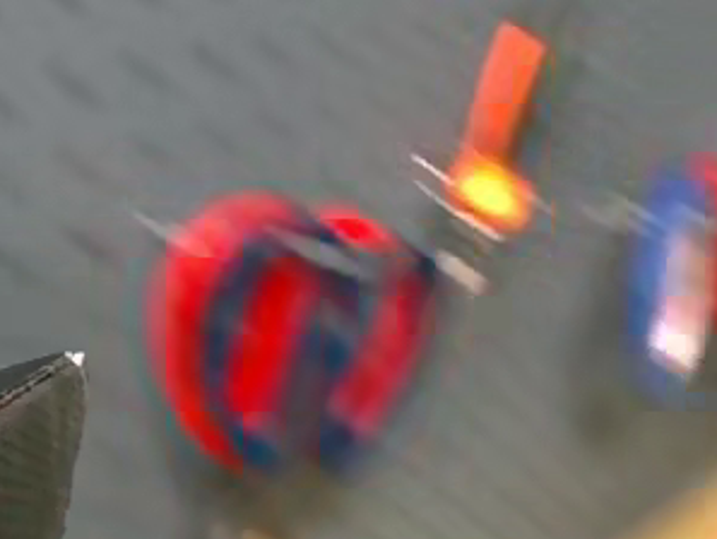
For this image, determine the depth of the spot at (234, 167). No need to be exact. 330 millimetres
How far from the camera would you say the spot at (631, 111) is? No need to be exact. 475 millimetres
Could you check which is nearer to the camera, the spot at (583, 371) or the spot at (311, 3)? The spot at (311, 3)
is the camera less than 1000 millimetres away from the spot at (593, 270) Yes
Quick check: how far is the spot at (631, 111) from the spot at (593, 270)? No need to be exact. 82 millimetres
